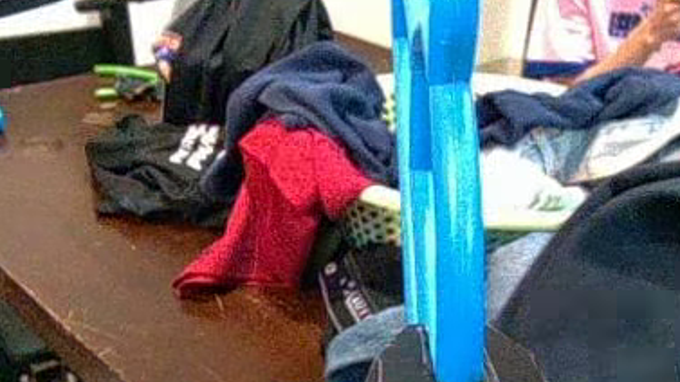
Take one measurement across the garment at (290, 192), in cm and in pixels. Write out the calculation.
Real span: about 12.4 cm
Edge pixels: (248, 283), (318, 133)
Apparent span = sqrt((318 - 248)^2 + (283 - 133)^2) = 166 px
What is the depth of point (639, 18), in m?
1.288
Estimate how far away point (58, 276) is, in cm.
54.4
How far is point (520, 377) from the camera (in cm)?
8.8
